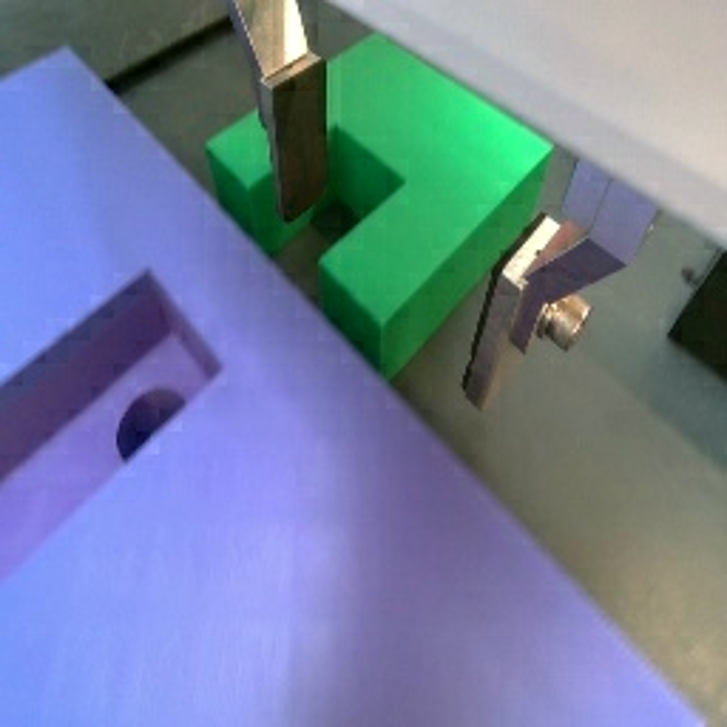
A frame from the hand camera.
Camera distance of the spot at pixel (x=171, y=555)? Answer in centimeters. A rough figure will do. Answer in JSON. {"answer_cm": 8}
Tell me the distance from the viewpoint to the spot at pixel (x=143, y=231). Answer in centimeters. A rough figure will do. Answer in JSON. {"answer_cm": 12}
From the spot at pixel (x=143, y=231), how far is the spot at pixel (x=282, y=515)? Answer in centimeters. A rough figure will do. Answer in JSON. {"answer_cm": 7}
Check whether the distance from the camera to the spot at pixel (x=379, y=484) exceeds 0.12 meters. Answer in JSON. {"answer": false}
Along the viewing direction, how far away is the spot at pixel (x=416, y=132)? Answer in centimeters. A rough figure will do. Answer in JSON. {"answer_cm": 18}
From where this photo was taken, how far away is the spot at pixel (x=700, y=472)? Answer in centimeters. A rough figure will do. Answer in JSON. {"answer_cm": 15}
